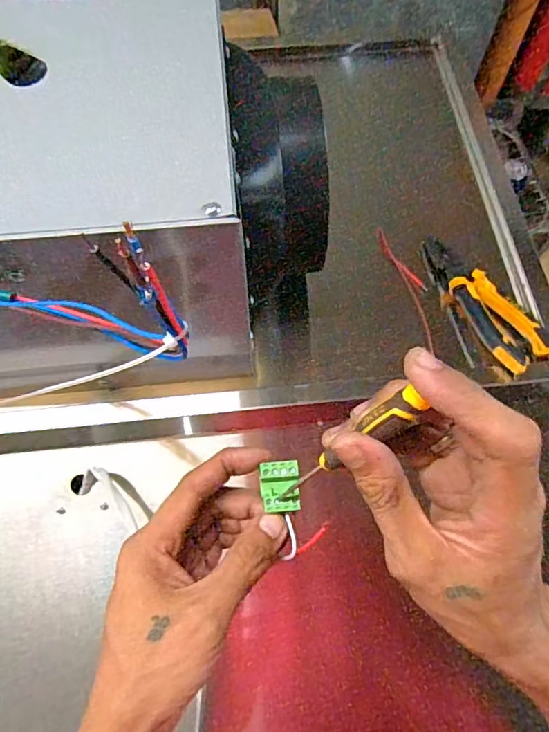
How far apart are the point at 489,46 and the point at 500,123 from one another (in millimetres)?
217

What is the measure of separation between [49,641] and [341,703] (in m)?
0.394

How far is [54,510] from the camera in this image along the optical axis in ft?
1.575

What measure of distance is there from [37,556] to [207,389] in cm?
22.2

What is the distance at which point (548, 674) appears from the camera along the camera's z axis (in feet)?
0.795

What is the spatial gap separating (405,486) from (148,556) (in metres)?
0.143

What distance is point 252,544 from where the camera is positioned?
28.6 cm

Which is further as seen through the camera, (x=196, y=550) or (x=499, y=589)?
(x=196, y=550)

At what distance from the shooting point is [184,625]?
258 mm

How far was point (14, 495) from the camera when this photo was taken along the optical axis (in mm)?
484

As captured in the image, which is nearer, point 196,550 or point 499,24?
point 196,550

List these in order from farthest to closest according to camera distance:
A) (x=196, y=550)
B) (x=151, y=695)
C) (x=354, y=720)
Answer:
(x=354, y=720) > (x=196, y=550) > (x=151, y=695)

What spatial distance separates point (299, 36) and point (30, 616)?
1093mm

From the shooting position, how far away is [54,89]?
0.314 m

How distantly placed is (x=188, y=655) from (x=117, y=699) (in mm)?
39

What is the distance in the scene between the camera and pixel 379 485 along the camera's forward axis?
8.89 inches

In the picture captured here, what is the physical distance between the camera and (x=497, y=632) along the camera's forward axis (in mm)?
234

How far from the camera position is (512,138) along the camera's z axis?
127.9cm

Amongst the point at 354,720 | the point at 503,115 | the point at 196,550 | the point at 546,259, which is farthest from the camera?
the point at 546,259

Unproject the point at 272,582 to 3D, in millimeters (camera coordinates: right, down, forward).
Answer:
(-2, 297, 700)

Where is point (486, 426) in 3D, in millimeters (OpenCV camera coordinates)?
(77, 22, 186)

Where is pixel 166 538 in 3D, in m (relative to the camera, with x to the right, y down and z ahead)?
(-0.059, 0.095, 0.281)

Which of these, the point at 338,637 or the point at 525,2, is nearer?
the point at 338,637
